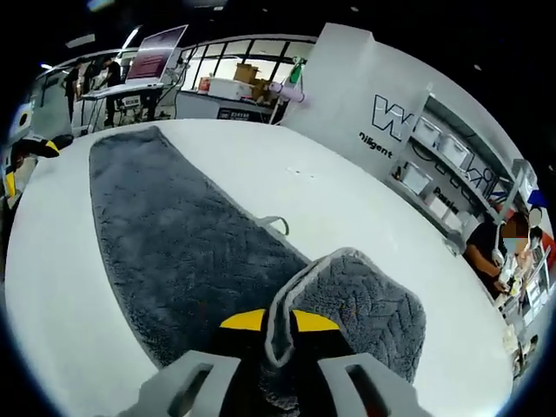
Q1. The spot at pixel (354, 169) is less than 1200 millimeters from camera, true?
A) Yes
B) No
A1. A) Yes

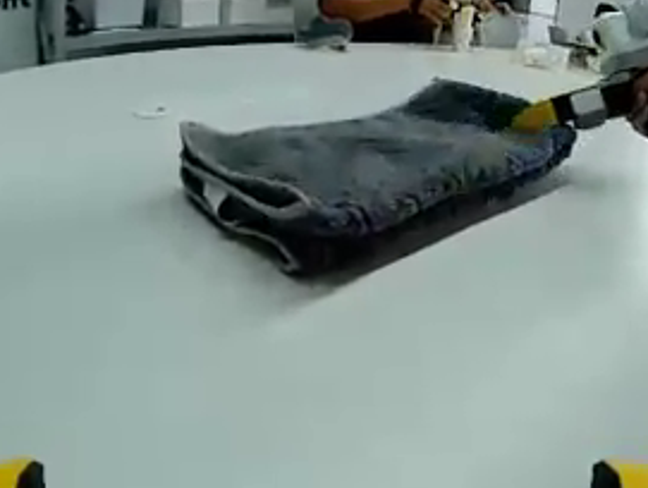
Q2. The spot at pixel (225, 467) is less than 80 millimeters from camera, true?
A) No
B) Yes
A2. A) No

